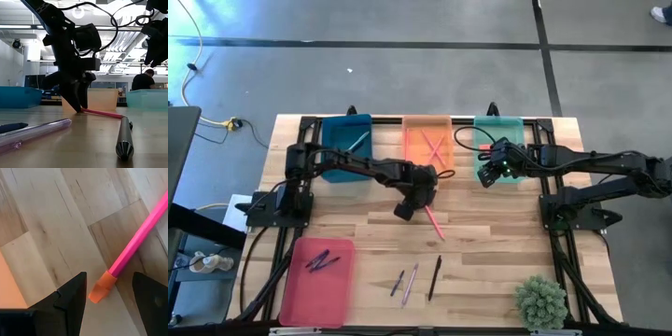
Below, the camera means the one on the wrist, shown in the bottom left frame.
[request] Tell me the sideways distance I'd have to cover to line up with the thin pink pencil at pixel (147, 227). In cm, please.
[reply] Right 2.1 cm
